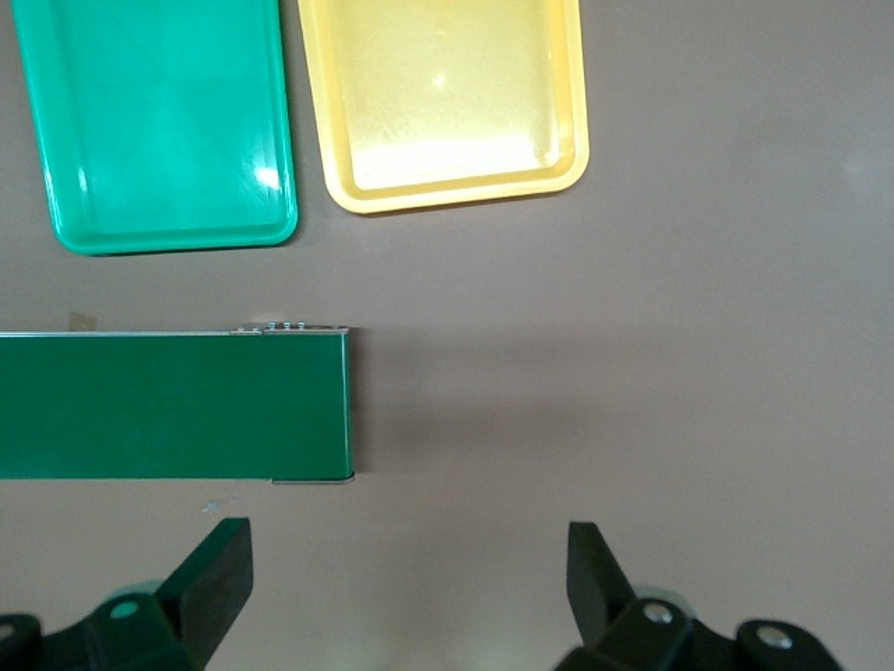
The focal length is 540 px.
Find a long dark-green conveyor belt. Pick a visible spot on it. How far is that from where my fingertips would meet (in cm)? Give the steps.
Where the fingertips would meet: pixel (414, 534), depth: about 16.4 cm
Long dark-green conveyor belt: pixel (169, 406), depth: about 53.6 cm
Forward = object depth - fingertip depth = 53.6 - 16.4 = 37.2 cm
Right of the fingertips: about -26.9 cm
Down from the fingertips: about 0.8 cm
Distance = sqrt(forward^2 + right^2 + down^2) = sqrt(37.2^2 + (-26.9)^2 + 0.8^2) = 45.9 cm
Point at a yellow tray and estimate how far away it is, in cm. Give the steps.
Location: (440, 98)
Opposite edges: (314, 108), (584, 88)
Size in the image = sqrt((584 - 314)^2 + (108 - 88)^2) = 271 px
True size: about 26.7 cm
Depth = focal length * true size / size in the image = 540 * 26.7 / 271 = 53.2 cm
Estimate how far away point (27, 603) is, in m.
0.647
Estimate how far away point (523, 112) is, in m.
0.551
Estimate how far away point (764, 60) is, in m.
0.542
